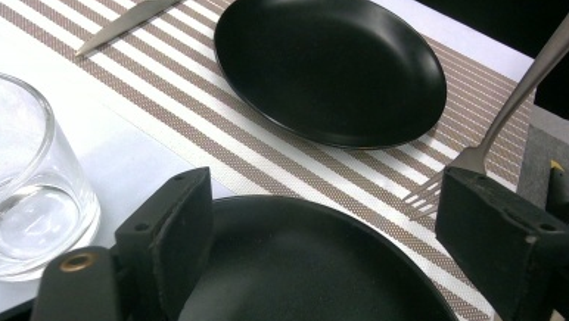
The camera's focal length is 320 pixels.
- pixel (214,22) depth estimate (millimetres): 318
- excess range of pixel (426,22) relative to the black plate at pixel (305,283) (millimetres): 216
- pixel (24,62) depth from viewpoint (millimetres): 250
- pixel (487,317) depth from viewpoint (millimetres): 204
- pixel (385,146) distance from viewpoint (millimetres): 234
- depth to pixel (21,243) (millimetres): 180
